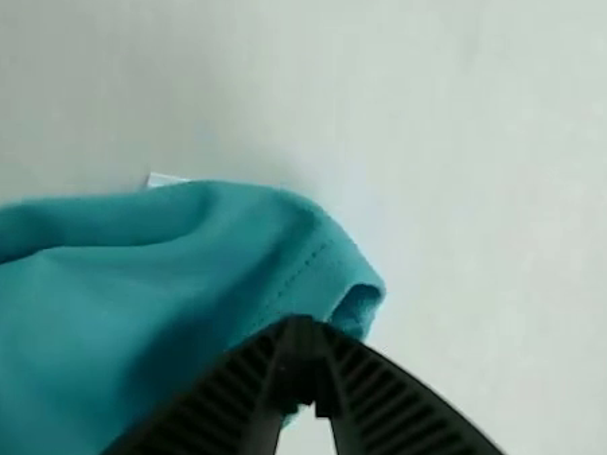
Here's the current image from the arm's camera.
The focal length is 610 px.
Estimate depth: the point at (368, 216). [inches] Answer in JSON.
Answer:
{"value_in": 6.0}
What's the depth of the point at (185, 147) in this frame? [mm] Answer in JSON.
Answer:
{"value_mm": 150}
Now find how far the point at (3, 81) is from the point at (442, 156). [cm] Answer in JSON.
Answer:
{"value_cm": 10.5}
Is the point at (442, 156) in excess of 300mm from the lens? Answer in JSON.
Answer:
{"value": false}
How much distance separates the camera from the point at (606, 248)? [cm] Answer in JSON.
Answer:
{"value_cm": 15.1}
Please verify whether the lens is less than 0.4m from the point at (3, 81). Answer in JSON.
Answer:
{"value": true}
